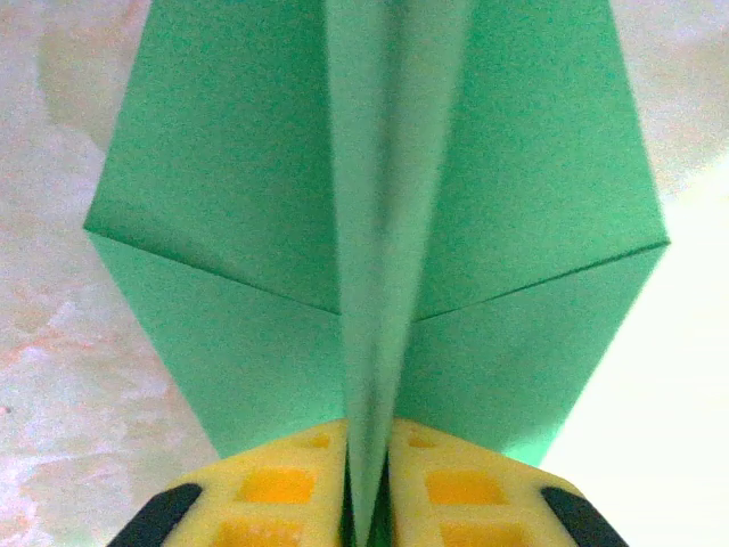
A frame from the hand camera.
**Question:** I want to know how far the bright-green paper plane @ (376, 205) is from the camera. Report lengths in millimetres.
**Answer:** 82

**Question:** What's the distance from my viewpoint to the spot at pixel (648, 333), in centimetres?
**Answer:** 9.6

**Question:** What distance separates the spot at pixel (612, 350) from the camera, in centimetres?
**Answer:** 9.6

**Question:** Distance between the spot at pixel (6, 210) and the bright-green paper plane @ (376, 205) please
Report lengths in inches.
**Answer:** 2.6

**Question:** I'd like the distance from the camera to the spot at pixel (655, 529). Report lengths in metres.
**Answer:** 0.107

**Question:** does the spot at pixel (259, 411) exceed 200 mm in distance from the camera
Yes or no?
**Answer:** No

